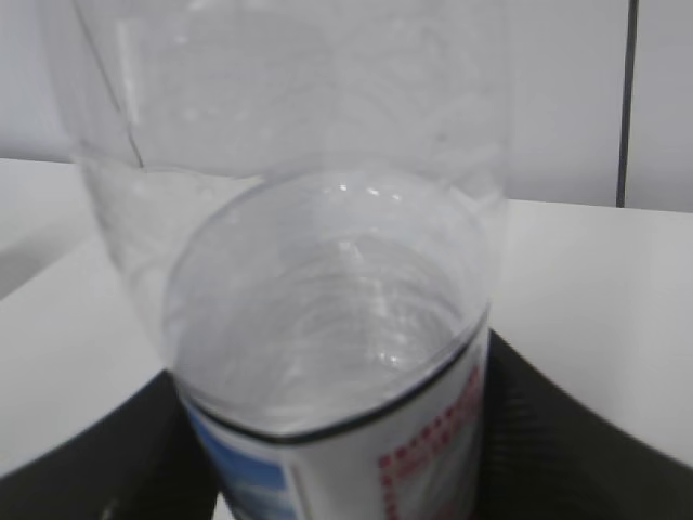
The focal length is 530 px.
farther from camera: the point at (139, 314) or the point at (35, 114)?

The point at (35, 114) is deeper.

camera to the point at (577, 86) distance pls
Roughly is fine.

Approximately 30 centimetres.

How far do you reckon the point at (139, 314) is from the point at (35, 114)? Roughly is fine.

About 37 centimetres.

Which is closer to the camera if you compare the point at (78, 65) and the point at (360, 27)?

Pretty sure it's the point at (360, 27).

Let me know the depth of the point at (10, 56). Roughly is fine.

About 52 centimetres from the camera.

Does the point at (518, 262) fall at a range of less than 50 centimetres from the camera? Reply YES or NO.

YES

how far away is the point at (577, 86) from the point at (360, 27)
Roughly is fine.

Close to 13 centimetres.

